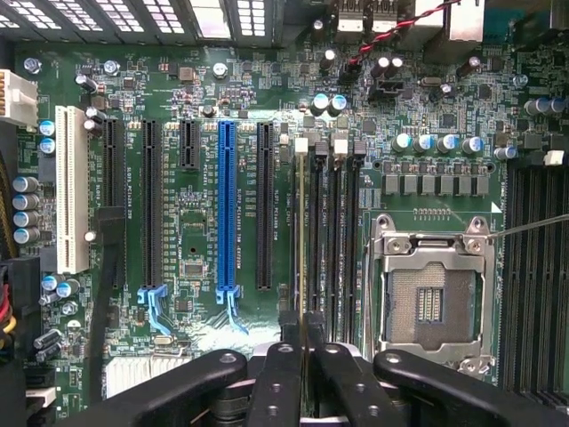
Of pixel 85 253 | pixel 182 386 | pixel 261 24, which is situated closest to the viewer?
pixel 182 386

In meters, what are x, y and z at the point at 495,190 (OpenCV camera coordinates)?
(0.124, -0.016, 0.202)

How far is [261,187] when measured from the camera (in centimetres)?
18.8

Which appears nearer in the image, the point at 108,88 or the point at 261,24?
the point at 261,24

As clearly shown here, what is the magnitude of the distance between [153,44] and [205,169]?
0.074 m

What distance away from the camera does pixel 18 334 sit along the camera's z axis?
17.4 cm

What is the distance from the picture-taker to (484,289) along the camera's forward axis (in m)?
0.198

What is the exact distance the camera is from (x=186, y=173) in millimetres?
195

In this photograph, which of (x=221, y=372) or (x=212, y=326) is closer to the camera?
(x=221, y=372)

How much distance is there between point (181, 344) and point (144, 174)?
0.319 feet

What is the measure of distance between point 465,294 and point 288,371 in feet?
0.489

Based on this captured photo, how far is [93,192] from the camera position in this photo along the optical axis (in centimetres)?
19.2

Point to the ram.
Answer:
(301,214)

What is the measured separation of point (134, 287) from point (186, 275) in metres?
0.030

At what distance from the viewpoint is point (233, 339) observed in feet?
0.656

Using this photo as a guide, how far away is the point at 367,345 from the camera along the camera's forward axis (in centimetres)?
20.1

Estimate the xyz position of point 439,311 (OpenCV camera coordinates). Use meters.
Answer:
(0.091, 0.055, 0.203)

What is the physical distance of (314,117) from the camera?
0.195 meters
